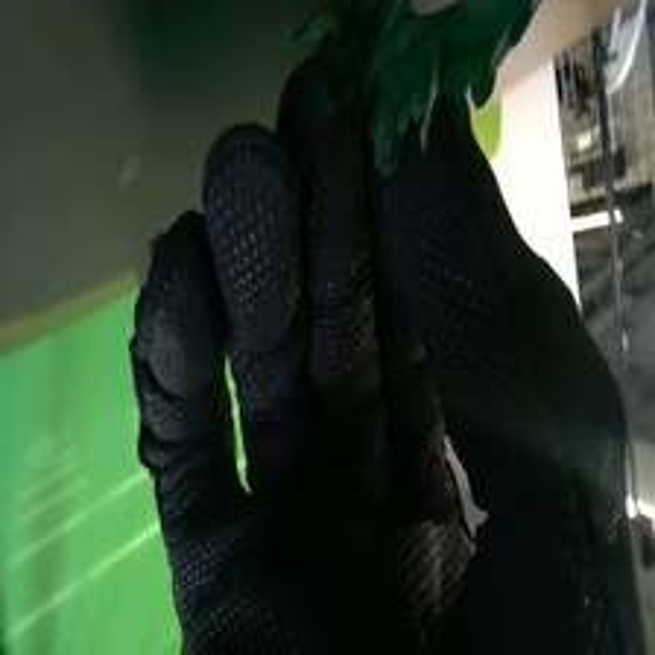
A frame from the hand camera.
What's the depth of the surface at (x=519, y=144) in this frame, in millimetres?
2414 millimetres
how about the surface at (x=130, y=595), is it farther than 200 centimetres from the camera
nope
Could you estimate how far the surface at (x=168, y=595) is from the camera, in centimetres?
110.4 centimetres
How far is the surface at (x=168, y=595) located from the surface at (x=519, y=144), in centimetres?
265.4 centimetres
